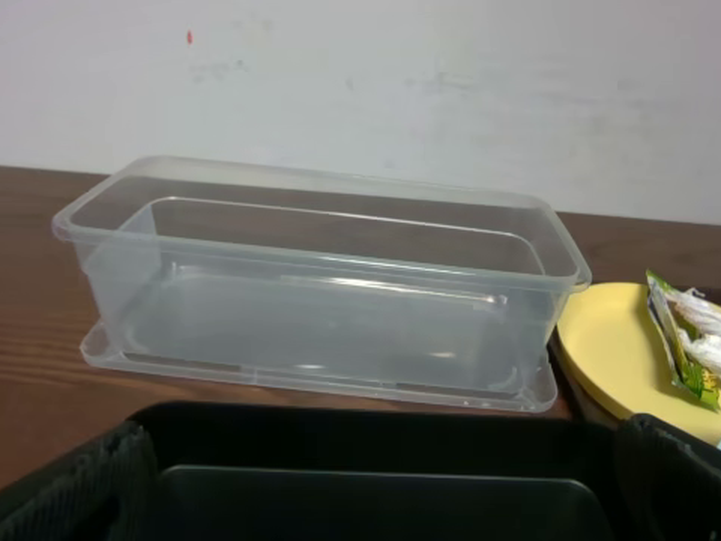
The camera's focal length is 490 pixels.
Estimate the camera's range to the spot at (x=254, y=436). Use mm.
266
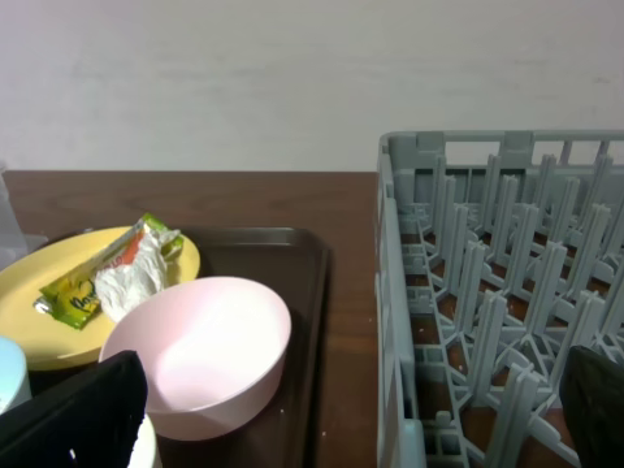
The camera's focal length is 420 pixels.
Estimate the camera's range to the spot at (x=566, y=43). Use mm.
490
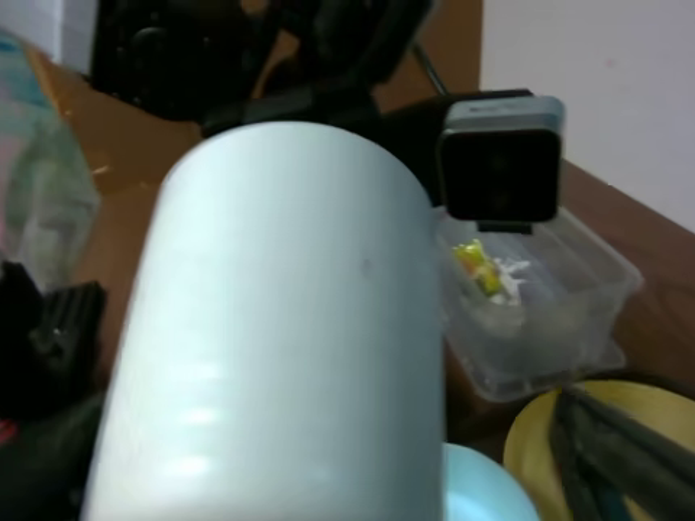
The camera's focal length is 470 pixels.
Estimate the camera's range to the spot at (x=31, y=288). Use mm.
432
